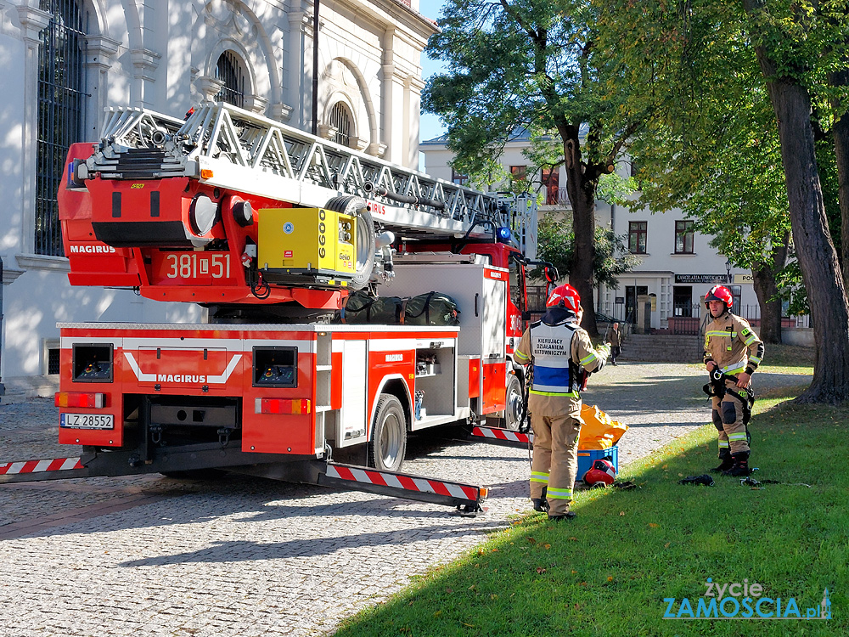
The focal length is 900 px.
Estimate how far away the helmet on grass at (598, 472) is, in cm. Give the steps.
Edges: (583, 476), (615, 476)
Actual span: about 29.1 cm
Span in pixels = 615 - 583 = 32 px
Distance from the camera = focal length * actual span / span in pixels = 900 * 29.1 / 32 = 818.4 cm
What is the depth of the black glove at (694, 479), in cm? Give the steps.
Edges: (679, 480), (714, 484)
Actual span: about 33.0 cm
Span in pixels = sqrt((714 - 679)^2 + (484 - 480)^2) = 35 px
Distance from the camera = focal length * actual span / span in pixels = 900 * 33.0 / 35 = 848.6 cm
